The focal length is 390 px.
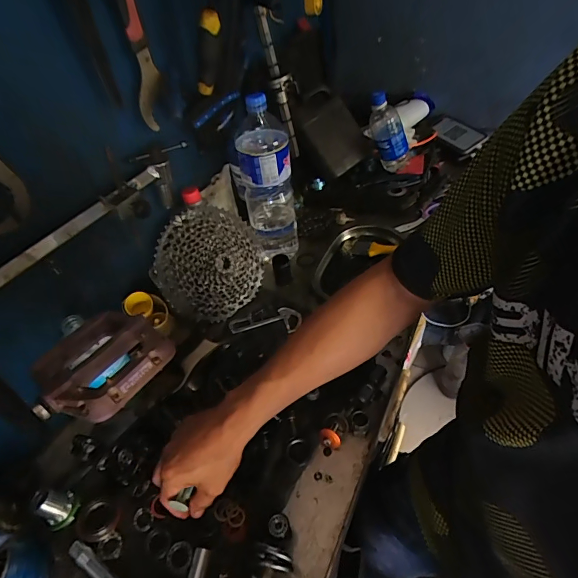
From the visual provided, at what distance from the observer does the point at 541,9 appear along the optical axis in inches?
34.20

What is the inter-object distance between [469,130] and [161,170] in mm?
760

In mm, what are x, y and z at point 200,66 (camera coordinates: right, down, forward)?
(-130, -324, 563)

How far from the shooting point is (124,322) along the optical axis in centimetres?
35.8

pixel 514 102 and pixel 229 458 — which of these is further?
pixel 514 102

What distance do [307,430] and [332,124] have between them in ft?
2.169

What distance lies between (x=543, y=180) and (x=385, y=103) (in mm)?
609

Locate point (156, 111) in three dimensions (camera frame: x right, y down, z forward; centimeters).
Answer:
(-20.4, -27.4, 59.5)

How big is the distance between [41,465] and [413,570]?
577 mm

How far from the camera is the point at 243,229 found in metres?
0.702

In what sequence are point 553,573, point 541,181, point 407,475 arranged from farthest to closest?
point 407,475 → point 553,573 → point 541,181

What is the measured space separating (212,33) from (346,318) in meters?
0.469

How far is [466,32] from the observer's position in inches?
35.22

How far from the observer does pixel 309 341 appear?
0.433m

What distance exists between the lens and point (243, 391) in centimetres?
44.3

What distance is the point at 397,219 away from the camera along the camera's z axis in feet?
2.692

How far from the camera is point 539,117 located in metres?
0.224

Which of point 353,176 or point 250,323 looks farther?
point 353,176

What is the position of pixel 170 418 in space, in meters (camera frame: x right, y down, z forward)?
(-0.169, 0.186, 0.553)

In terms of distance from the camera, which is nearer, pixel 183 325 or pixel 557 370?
pixel 557 370

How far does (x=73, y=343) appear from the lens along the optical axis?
13.93 inches

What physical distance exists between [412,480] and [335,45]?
0.979 metres

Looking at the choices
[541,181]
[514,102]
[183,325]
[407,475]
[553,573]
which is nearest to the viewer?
[541,181]
